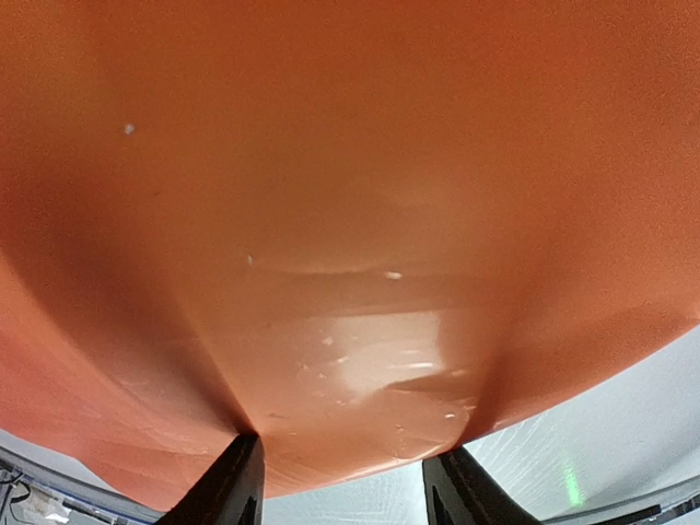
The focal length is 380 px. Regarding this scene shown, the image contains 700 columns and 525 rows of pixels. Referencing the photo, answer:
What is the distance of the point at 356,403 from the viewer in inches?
3.02

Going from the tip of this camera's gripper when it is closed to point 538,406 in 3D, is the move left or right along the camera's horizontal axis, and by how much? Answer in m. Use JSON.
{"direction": "right", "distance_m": 0.044}

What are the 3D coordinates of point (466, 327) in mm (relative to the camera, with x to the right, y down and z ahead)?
(21, 11, 61)

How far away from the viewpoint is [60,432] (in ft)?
0.442

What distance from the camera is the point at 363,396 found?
0.245 feet

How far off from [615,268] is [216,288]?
67 mm

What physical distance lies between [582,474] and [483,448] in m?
0.083

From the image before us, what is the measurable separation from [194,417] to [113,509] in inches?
15.07

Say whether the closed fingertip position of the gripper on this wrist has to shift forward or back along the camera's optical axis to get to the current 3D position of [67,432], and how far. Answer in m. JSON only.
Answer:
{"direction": "forward", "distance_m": 0.038}

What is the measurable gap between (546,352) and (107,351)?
96mm

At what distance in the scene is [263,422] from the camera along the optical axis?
8.8 centimetres

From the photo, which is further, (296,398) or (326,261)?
(296,398)

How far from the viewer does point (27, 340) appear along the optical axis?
0.259 ft

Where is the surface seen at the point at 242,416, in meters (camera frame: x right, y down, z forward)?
(-0.025, 0.038, 0.087)

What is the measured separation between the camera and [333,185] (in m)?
0.048

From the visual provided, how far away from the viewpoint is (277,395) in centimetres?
7.8

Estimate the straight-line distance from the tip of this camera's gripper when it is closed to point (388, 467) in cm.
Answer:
2.0

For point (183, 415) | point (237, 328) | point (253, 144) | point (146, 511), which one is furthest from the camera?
point (146, 511)

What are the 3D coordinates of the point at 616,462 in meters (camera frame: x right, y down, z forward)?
(0.124, 0.090, 0.123)

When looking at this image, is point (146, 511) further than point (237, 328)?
Yes

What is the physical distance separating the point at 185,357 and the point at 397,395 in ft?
0.147

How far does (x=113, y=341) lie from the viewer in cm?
7.3

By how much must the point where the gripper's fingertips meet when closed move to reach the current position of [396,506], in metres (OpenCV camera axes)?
(0.025, 0.069, 0.065)

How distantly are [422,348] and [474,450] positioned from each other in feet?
0.200

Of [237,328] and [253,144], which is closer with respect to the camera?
[253,144]

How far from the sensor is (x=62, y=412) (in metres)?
0.113

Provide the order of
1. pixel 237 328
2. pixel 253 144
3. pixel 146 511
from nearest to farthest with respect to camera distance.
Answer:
1. pixel 253 144
2. pixel 237 328
3. pixel 146 511
